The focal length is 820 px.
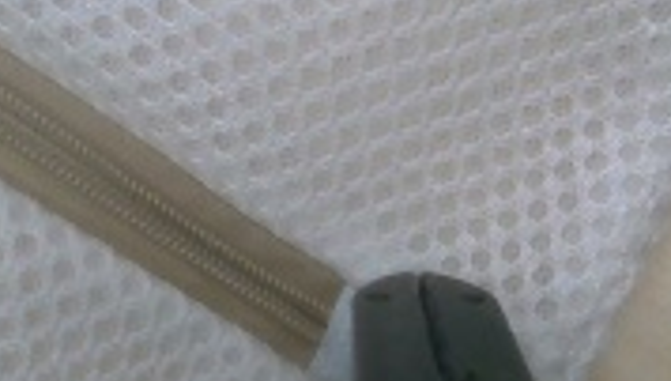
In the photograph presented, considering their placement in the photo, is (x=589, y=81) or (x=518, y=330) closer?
(x=518, y=330)

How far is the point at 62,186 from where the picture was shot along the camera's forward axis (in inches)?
4.65

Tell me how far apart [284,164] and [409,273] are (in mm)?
26

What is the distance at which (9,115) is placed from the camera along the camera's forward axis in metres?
0.119

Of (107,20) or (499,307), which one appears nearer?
(499,307)

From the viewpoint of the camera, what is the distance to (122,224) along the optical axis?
0.117 meters

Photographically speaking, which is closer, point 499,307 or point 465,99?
point 499,307

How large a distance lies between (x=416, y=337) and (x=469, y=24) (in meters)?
0.050

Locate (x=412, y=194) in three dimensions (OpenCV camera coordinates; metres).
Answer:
(0.009, 0.001, 0.099)

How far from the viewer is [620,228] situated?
110mm

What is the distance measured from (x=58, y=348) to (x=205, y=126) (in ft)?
0.125

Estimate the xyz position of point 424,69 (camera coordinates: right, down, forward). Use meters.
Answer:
(0.012, -0.016, 0.115)

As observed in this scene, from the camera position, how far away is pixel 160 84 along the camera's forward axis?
0.384ft

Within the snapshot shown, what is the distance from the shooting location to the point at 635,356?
0.108 m

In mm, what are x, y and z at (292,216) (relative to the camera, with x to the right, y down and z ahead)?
(-5, 4, 104)

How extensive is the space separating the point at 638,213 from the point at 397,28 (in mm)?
41

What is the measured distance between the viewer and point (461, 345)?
0.268 feet

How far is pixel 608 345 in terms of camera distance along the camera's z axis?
0.107m

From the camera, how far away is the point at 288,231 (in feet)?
0.338

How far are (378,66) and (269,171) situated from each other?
0.021m

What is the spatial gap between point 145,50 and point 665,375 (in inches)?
3.30
